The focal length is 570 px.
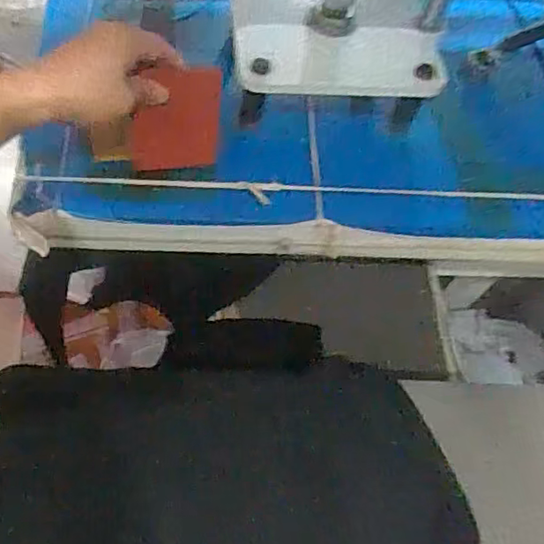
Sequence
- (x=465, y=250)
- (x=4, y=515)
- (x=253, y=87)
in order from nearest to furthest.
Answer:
1. (x=4, y=515)
2. (x=253, y=87)
3. (x=465, y=250)

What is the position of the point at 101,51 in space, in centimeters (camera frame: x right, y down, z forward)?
(-12.7, -16.2, 40.6)

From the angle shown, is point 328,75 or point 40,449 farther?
point 328,75

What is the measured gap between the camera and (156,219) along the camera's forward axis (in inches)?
20.13

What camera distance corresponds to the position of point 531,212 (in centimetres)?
61.2

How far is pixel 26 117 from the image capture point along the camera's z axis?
1.272 feet

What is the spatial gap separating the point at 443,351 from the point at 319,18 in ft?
1.275

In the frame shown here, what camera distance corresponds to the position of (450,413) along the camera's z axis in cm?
58.6

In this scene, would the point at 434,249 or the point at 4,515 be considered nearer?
the point at 4,515

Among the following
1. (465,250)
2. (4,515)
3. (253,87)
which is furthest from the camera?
(465,250)

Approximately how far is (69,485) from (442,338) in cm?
44.8

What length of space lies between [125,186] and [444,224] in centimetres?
30.1

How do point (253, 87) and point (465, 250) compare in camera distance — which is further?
point (465, 250)

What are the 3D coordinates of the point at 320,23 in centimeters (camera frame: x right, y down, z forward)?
(3.8, -24.3, 59.6)

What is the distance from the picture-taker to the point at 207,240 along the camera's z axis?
1.769 feet

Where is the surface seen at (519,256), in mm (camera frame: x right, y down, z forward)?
(225, -14, 622)

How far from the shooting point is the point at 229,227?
0.528 metres

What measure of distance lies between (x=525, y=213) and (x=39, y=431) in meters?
0.503

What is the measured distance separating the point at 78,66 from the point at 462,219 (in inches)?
14.98

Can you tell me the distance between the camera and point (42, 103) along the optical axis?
38.9 centimetres

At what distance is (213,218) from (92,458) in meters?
0.249

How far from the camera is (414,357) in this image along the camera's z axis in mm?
718

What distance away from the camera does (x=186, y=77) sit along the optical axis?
49.5 centimetres
